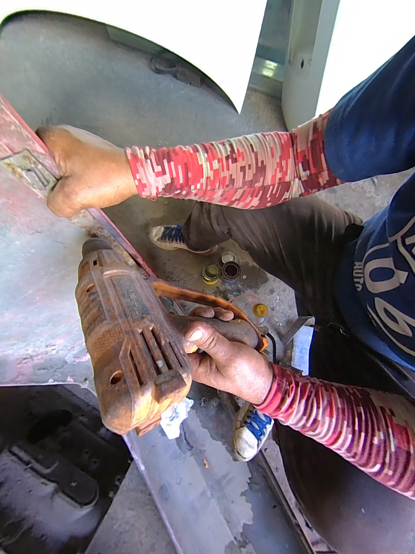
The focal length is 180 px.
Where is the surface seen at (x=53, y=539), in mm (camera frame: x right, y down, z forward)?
(-302, 515, 362)

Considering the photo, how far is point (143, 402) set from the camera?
0.403 ft

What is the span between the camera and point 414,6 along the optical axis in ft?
1.84

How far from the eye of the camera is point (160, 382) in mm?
125

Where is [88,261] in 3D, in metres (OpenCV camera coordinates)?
(-0.136, -0.018, 0.211)

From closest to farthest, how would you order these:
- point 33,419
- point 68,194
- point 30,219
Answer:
1. point 68,194
2. point 30,219
3. point 33,419

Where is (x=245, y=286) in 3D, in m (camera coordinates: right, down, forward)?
(0.157, 0.038, 0.766)

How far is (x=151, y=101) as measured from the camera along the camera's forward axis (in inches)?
38.36

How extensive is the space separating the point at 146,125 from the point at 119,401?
120.0 cm

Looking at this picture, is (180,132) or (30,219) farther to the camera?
(180,132)

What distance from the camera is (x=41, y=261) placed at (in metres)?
0.28

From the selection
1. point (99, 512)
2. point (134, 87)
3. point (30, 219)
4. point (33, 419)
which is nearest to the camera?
point (30, 219)

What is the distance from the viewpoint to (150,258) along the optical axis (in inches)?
31.07

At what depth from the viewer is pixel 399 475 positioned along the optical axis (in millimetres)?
176

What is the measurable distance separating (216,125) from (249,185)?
960mm

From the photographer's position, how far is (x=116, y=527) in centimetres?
60.6

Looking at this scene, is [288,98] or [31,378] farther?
[288,98]

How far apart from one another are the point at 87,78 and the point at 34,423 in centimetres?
162.4

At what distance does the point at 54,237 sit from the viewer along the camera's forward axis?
0.859 feet

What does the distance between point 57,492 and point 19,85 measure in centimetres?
173.7

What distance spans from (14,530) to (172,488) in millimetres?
388

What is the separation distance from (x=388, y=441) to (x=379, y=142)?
0.29 metres

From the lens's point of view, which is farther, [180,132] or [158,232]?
[180,132]
